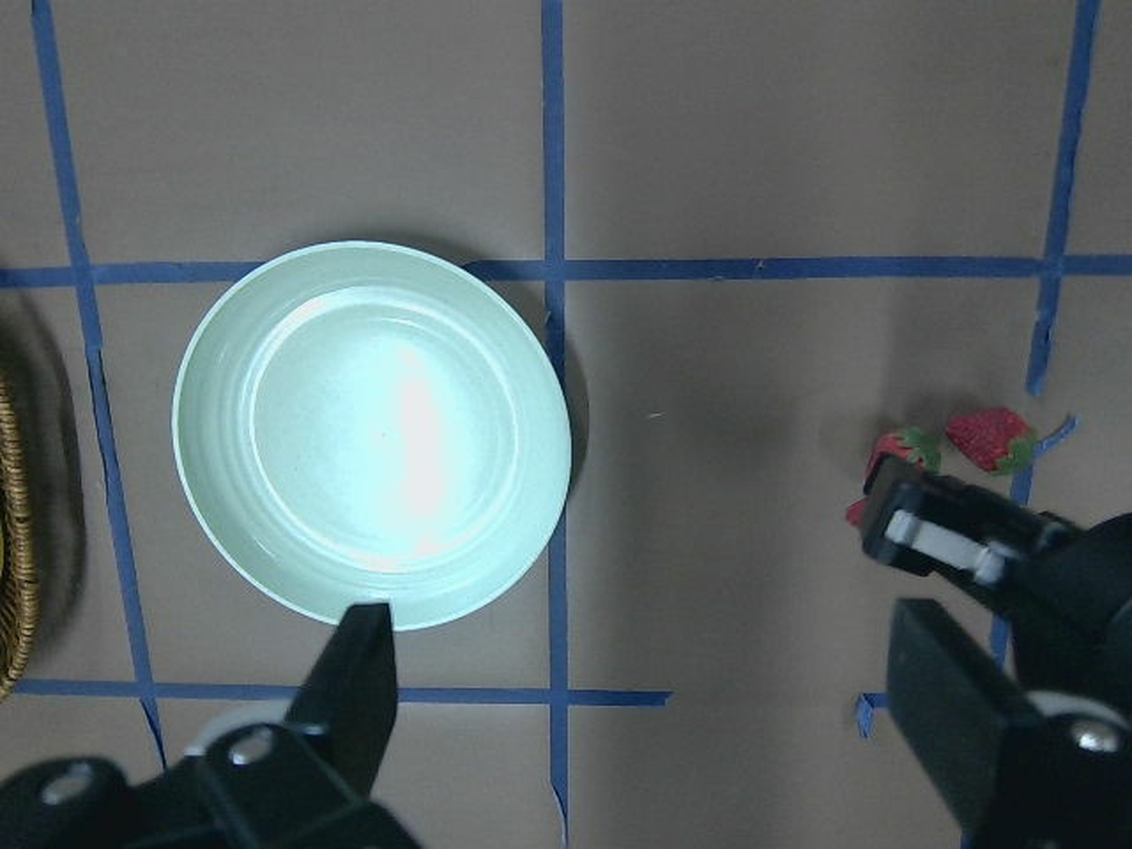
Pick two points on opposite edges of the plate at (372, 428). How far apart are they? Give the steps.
Physical size: about 19.5 cm
Edges: (174, 435), (568, 435)
Apparent size = 568 - 174 = 394 px
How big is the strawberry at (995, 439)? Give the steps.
Physical size: about 3.3 cm
Edges: (972, 416), (1024, 468)
Apparent size = sqrt((1024 - 972)^2 + (468 - 416)^2) = 74 px
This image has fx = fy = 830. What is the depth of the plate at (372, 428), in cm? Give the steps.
Depth = focal length * physical size / apparent size = 830 * 19.5 / 394 = 41.1 cm
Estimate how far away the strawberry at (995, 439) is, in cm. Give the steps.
Depth = focal length * physical size / apparent size = 830 * 3.3 / 74 = 37.0 cm
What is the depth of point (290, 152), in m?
0.394
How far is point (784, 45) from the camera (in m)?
0.374
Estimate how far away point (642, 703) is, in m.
0.462
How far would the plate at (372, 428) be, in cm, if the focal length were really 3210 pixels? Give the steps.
Depth = focal length * physical size / apparent size = 3210 * 19.5 / 394 = 158.9 cm
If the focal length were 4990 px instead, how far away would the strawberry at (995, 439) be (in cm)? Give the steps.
Depth = focal length * physical size / apparent size = 4990 * 3.3 / 74 = 222.5 cm
